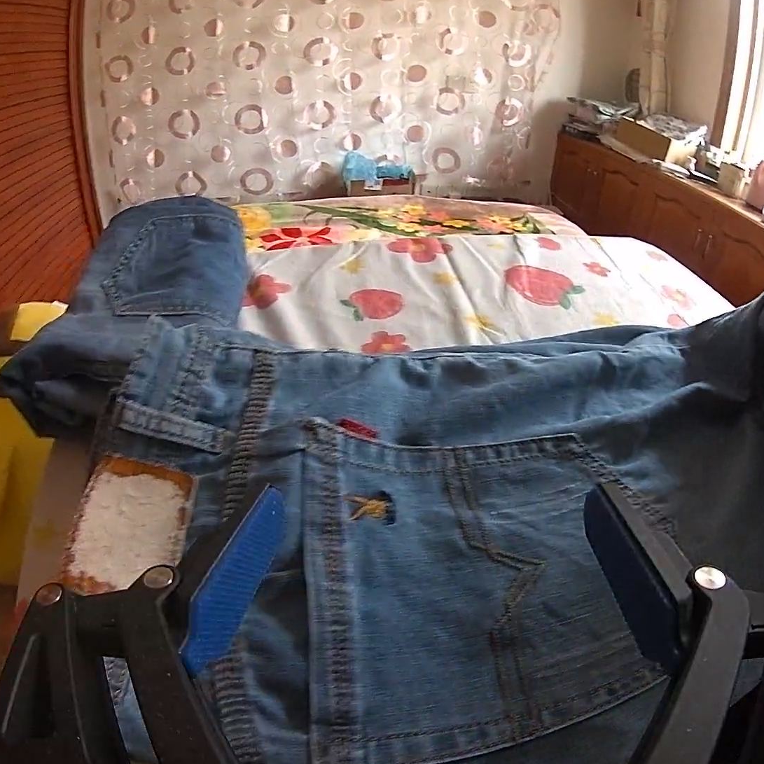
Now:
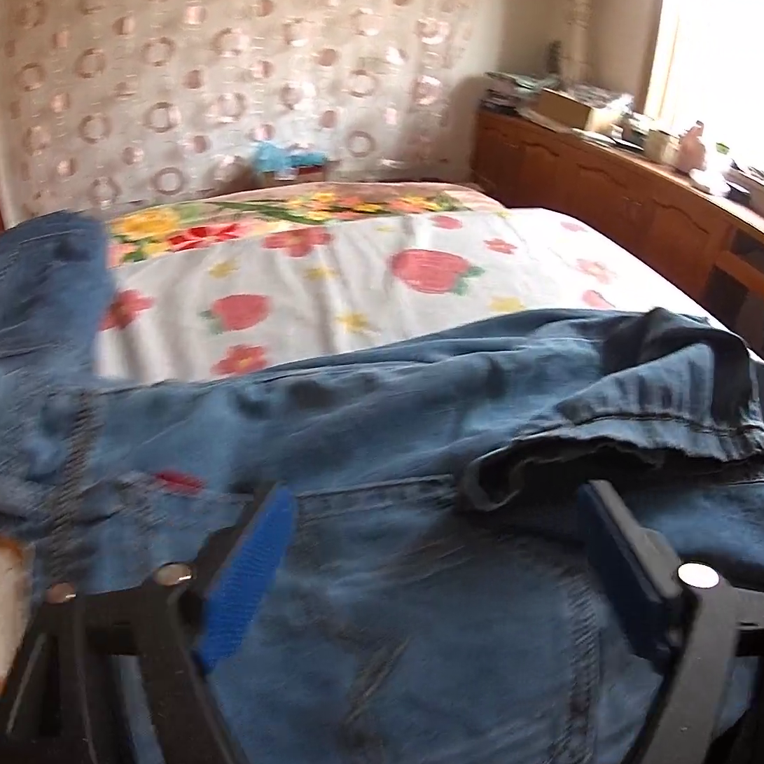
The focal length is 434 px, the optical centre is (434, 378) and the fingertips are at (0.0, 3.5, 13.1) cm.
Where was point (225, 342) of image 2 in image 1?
[367, 328]
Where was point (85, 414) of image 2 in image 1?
[264, 368]
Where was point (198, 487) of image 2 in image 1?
[372, 436]
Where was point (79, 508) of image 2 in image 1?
[257, 446]
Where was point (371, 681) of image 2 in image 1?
[517, 594]
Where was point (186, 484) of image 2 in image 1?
[362, 432]
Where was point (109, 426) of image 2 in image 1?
[285, 381]
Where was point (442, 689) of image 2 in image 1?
[572, 602]
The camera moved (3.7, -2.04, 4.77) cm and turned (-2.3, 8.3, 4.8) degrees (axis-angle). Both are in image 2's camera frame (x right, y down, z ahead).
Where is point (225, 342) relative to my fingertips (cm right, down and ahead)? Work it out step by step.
Same point in image 1: (367, 328)
Lens distortion: too large to triangulate
Depth by eye ≈ 25.6 cm
Right of the camera ≈ -13.4 cm
Down from the camera ≈ -2.3 cm
From the fingertips = (right, down, depth) − fingertips = (-13.4, -2.3, 25.6) − (0.0, 3.5, 13.1) = (-13.4, -5.8, 12.5) cm
Between the fingers? no
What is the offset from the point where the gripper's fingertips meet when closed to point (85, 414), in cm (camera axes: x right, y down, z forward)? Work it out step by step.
Same point in image 1: (264, 368)
Lens distortion: too large to triangulate
Depth by eye ≈ 14.4 cm
Right of the camera ≈ -15.3 cm
Down from the camera ≈ 1.6 cm
From the fingertips = (right, down, depth) − fingertips = (-15.3, 1.6, 14.4) − (0.0, 3.5, 13.1) = (-15.3, -1.9, 1.3) cm
Between the fingers? no
